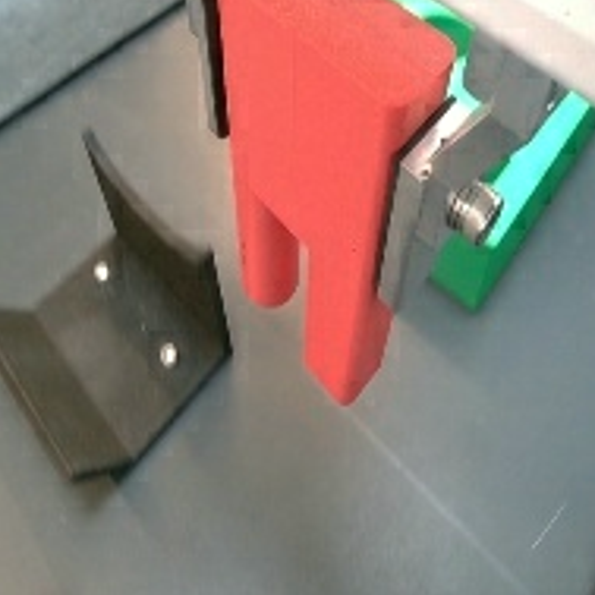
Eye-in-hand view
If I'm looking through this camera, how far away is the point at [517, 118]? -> approximately 8.6 centimetres
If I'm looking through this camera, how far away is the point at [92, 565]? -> approximately 25.7 centimetres
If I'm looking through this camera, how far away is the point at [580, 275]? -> approximately 33.0 centimetres
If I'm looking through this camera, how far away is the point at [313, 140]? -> approximately 11.7 centimetres
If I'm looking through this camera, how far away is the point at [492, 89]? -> approximately 8.9 centimetres
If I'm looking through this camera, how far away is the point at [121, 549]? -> approximately 26.0 centimetres
